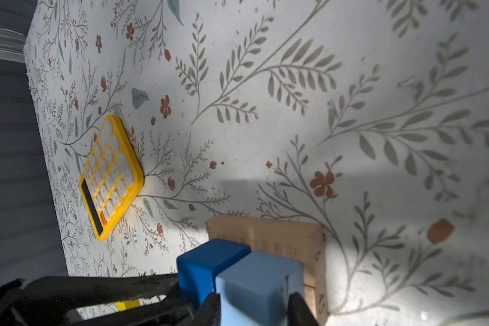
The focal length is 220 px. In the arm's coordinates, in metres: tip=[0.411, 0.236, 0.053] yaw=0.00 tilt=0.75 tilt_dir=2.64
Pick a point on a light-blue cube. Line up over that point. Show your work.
Light-blue cube: pixel (258, 293)
Spot straight below the gripper: (252, 304)
Gap right in the image ≈ 0.005 m
Gap up in the image ≈ 0.008 m
Image right, in the arm's axes = (cos(yaw), sin(yaw)) = (cos(0.00), sin(0.00)) = (1.000, 0.000)
Image up, in the arm's axes = (-sin(yaw), cos(yaw)) = (0.000, 1.000)
Move = gap right * image right + gap up * image up = 0.005 * (1.000, 0.000) + 0.008 * (0.000, 1.000) = (0.005, 0.008) m
Target = tip + move = (0.411, 0.236) + (0.005, 0.008) = (0.416, 0.244) m
Length of the move = sqrt(0.005^2 + 0.008^2) = 0.009 m
Lined up before the move (within 0.02 m)? 0.009 < 0.02, so yes
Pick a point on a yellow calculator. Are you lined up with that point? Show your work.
Yellow calculator: pixel (109, 176)
Spot straight below the gripper: (252, 304)
Gap right in the image ≈ -0.220 m
Gap up in the image ≈ 0.032 m
Image right, in the arm's axes = (cos(yaw), sin(yaw)) = (cos(0.00), sin(0.00)) = (1.000, 0.000)
Image up, in the arm's axes = (-sin(yaw), cos(yaw)) = (0.000, 1.000)
Move = gap right * image right + gap up * image up = -0.220 * (1.000, 0.000) + 0.032 * (0.000, 1.000) = (-0.220, 0.032) m
Target = tip + move = (0.411, 0.236) + (-0.220, 0.032) = (0.191, 0.268) m
Length of the move = sqrt((-0.220)^2 + 0.032^2) = 0.222 m
Lined up (within 0.02 m)? 0.222 >= 0.02, so no
